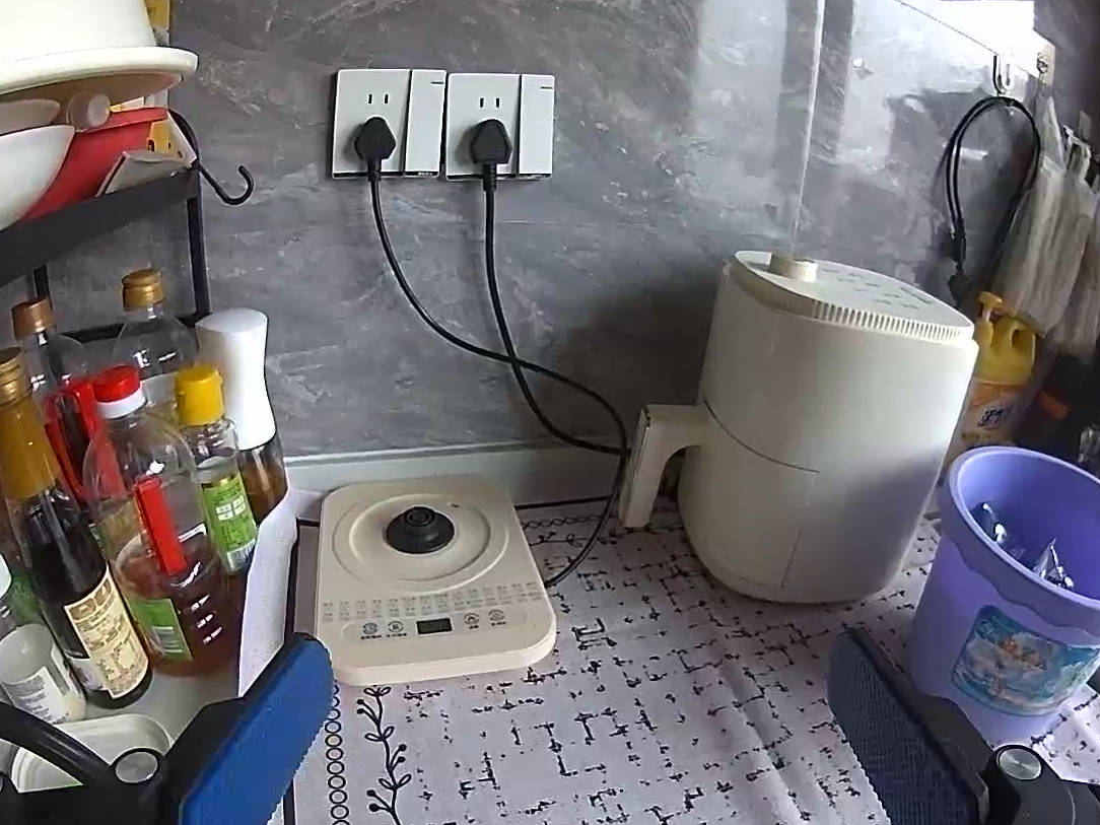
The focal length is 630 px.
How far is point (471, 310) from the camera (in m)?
0.52
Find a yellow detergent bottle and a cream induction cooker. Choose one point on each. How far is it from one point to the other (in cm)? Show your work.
Yellow detergent bottle: at (1008, 341), depth ≈ 64.6 cm
Cream induction cooker: at (426, 570), depth ≈ 46.6 cm
Difference across the image ≈ 70.5 cm
Depth difference = 64.6 - 46.6 = 18.0 cm
Distance = sqrt(difference across the image^2 + depth difference^2) = sqrt(70.5^2 + 18.0^2) = 72.8 cm
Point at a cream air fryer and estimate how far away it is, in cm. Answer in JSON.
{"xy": [816, 437], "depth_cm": 41.7}
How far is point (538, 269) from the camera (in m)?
0.52
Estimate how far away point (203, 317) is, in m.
0.43
